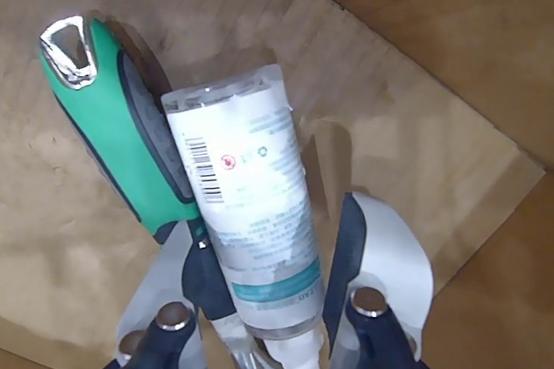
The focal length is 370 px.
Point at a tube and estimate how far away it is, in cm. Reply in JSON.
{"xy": [244, 163], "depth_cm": 11.5}
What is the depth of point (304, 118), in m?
0.14
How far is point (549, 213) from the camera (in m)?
0.15
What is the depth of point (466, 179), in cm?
15.8
